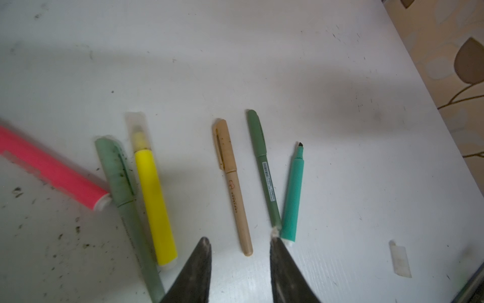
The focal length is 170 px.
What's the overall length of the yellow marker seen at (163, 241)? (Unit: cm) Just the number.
13.7
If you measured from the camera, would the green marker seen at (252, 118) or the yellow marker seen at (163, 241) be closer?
yellow marker
